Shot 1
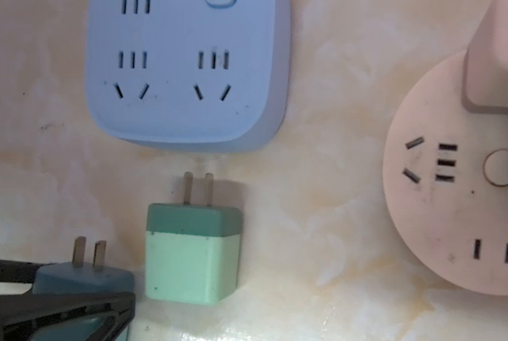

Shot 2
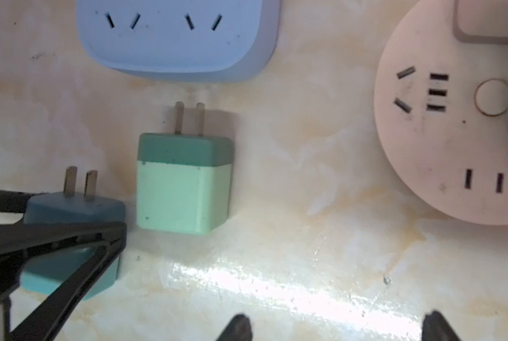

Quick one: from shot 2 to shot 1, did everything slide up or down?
Down.
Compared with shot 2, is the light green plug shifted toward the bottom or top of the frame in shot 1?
Bottom.
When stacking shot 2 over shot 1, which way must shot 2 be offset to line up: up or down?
Down.
